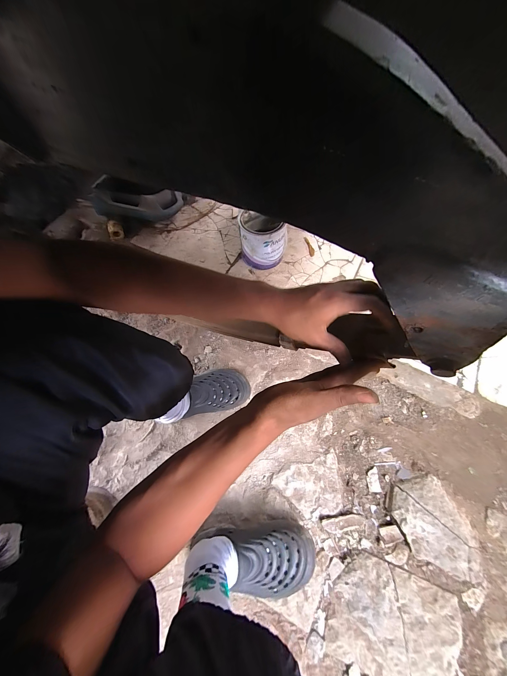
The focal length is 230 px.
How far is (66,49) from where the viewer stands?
133 millimetres

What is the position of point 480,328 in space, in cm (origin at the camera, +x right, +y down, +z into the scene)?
(19.5, -0.8, 19.9)

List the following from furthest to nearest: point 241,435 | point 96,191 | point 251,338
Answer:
point 96,191 → point 251,338 → point 241,435

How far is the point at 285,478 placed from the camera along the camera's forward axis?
0.558 metres

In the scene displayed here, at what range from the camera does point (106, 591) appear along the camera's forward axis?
22.9 centimetres

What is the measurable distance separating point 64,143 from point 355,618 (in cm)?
86.7

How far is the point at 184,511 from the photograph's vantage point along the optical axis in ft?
0.884

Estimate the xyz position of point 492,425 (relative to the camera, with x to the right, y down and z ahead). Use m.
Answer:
(0.614, 0.224, 0.594)

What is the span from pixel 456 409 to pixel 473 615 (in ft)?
1.331

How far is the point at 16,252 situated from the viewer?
8.48 inches

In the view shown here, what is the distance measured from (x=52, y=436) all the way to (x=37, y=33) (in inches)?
12.47

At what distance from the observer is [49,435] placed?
0.246 meters

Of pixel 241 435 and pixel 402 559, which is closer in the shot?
pixel 241 435

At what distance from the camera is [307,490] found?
549mm

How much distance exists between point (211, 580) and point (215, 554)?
0.155 ft

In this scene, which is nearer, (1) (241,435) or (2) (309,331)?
(1) (241,435)

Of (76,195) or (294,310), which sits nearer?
(294,310)

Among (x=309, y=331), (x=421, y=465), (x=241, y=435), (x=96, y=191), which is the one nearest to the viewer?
(x=241, y=435)

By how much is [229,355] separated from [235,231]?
0.521 meters

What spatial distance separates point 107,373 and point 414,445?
711mm

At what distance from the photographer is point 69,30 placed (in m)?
0.123

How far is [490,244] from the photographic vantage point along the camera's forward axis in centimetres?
14.1

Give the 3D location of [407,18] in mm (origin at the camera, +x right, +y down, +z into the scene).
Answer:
(77, -161, 116)
